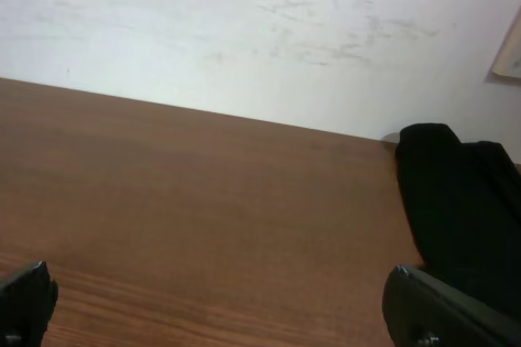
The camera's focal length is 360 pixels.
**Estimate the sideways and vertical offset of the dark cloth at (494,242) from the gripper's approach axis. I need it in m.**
0.307 meters right, 0.188 meters down.

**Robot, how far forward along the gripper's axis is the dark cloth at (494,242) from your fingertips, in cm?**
Approximately 24.8 centimeters.

